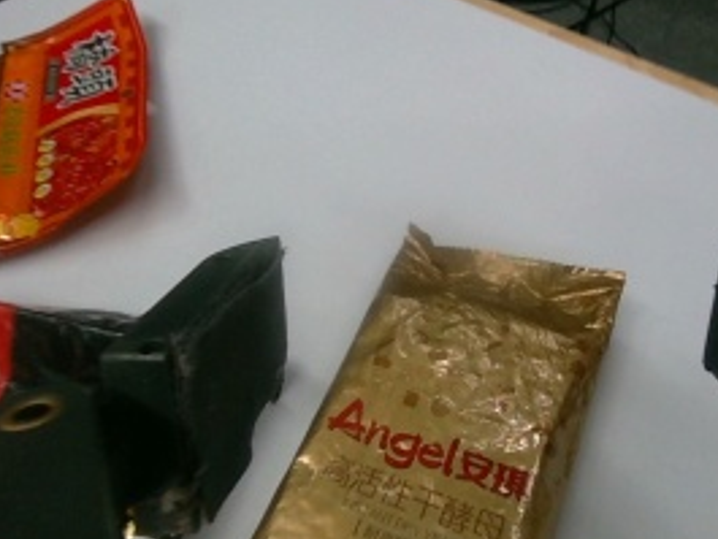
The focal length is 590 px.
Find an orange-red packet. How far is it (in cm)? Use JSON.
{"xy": [6, 134], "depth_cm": 30.9}
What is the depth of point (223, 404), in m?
0.07
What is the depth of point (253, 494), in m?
0.20
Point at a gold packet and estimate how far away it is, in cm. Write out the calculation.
Position in the image: (424, 483)
Edges: (328, 394), (571, 463)
Apparent span = sqrt((571 - 328)^2 + (463 - 394)^2) = 253 px
Real span ≈ 8.3 cm
Distance = focal length * real span / apparent span = 590 * 8.3 / 253 = 19.4 cm
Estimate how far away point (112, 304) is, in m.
0.26
